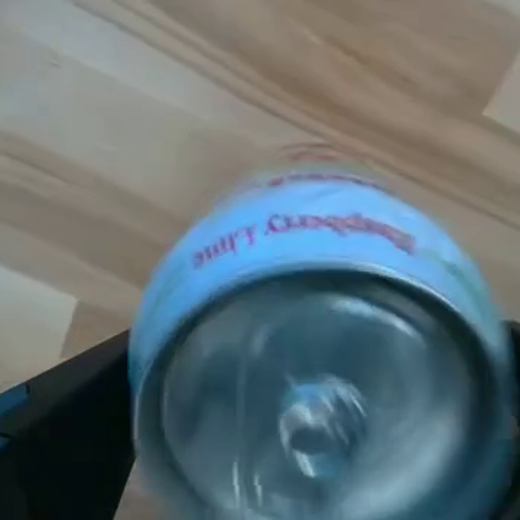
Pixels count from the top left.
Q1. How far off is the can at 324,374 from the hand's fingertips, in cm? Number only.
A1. 2.8

